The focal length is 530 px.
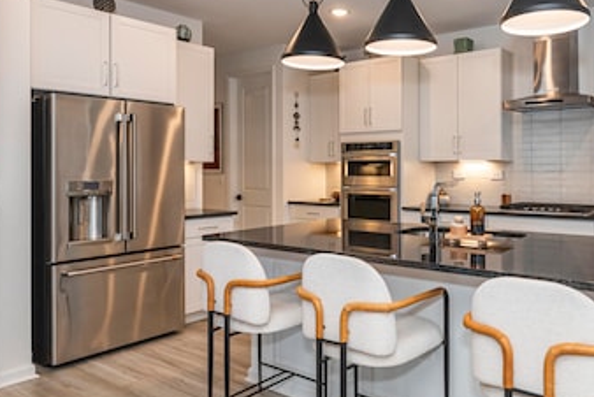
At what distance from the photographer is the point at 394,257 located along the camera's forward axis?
213 centimetres

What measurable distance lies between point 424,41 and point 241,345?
2.59 metres

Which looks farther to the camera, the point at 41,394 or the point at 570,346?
the point at 41,394

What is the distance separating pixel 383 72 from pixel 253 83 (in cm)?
203

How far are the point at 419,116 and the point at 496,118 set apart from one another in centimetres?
83

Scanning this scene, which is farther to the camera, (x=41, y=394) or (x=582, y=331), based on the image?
(x=41, y=394)

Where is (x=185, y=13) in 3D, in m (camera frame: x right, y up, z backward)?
(-0.96, 1.67, -5.00)

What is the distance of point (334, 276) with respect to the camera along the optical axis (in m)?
2.09

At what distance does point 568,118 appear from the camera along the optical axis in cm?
436

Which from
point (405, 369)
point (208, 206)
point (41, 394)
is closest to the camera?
point (405, 369)

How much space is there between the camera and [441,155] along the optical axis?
4931 millimetres

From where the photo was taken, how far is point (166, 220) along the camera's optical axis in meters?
4.17

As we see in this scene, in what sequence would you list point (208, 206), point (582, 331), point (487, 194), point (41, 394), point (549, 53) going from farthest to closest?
1. point (208, 206)
2. point (487, 194)
3. point (549, 53)
4. point (41, 394)
5. point (582, 331)

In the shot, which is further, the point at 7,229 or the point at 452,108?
the point at 452,108

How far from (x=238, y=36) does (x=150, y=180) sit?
237cm

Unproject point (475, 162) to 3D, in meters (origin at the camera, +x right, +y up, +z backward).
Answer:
(1.76, 0.35, -5.01)

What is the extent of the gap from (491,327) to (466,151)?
11.1 ft

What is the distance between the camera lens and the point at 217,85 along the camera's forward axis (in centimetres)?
699

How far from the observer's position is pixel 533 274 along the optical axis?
1697 millimetres

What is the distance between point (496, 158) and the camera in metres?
4.58

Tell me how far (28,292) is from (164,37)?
2007mm

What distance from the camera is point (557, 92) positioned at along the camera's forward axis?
4007 mm

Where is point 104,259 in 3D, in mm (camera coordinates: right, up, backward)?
(-1235, -396, -3882)
